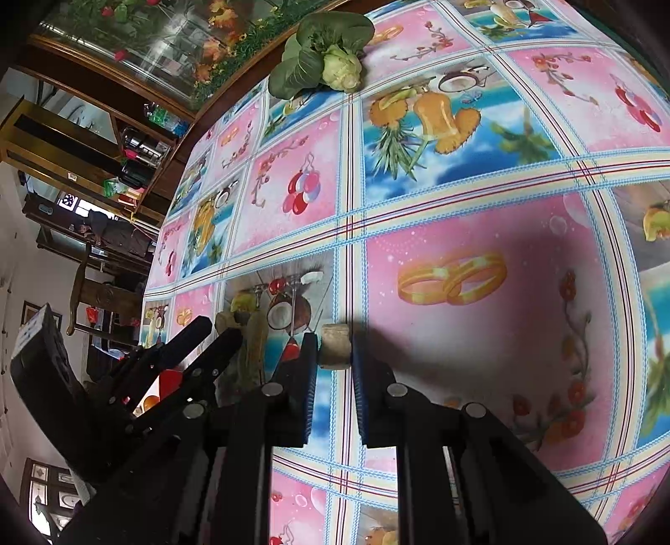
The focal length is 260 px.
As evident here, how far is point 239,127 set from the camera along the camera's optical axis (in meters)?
0.35

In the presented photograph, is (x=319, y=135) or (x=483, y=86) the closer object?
(x=483, y=86)

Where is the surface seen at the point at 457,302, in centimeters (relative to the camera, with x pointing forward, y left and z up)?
(10.7, -5.7, -1.2)

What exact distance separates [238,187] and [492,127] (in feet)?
0.87

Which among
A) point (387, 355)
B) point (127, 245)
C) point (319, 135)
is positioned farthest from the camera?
point (127, 245)

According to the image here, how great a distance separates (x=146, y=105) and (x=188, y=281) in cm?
136.1

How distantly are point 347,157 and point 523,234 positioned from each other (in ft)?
0.44

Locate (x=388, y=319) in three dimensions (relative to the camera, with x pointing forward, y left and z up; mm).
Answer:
(125, -28, -21)

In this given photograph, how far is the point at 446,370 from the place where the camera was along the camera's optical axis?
10.1cm

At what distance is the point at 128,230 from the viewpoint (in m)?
2.65

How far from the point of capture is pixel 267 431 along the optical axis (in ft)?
0.20

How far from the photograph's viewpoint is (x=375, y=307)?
13.1 centimetres

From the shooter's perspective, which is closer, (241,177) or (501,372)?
(501,372)

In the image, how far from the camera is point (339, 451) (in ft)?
0.39

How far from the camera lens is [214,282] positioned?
0.801ft

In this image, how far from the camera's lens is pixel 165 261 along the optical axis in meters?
0.38

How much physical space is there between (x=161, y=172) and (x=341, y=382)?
1.62m

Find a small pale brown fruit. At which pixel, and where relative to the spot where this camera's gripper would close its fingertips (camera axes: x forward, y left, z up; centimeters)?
(335, 345), offset (-0.9, 0.0, 0.4)

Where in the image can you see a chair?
(96, 294)
